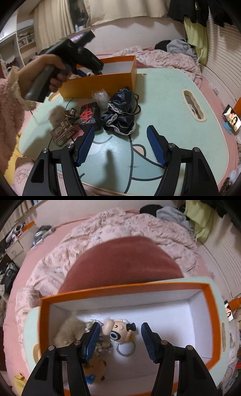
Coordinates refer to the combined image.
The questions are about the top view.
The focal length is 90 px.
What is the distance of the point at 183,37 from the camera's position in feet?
2.69

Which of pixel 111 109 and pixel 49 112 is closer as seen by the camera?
pixel 111 109

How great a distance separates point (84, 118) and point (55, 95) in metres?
0.26

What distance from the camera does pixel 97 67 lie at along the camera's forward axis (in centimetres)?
17.9

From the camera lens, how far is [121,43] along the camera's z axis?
1.34m

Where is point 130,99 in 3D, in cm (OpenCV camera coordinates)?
(2.0, -0.1, 16.7)

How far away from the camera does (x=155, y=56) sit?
83.1 centimetres

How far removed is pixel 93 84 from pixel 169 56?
916 millimetres

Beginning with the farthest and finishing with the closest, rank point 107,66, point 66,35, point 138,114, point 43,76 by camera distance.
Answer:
point 66,35, point 107,66, point 138,114, point 43,76

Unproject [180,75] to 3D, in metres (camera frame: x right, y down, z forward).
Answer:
(0.213, -0.085, 0.268)

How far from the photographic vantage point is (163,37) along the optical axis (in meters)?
1.00

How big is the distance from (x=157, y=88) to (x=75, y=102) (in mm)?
240

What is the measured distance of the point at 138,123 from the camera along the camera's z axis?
16.6 cm

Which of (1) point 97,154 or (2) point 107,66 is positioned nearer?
(1) point 97,154

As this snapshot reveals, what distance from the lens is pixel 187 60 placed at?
65.6 centimetres

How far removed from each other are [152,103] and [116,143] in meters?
0.12

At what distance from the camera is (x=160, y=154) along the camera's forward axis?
0.07 m
